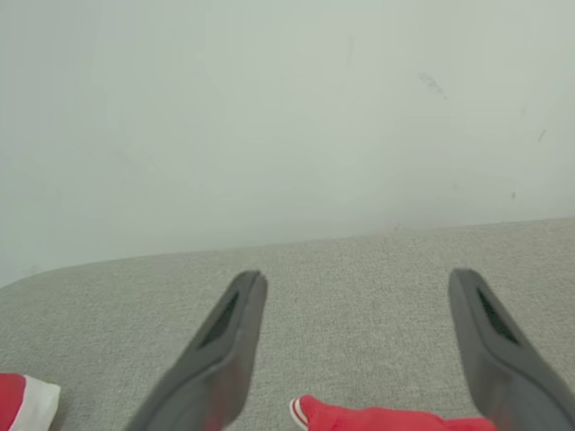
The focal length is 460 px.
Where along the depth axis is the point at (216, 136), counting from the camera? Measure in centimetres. 65.0
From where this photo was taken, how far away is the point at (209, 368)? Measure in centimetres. 7.9
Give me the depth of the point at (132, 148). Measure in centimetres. 66.6
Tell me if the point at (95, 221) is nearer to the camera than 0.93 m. yep
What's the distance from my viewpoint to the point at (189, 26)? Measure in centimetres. 59.1
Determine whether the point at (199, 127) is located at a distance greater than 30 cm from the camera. yep
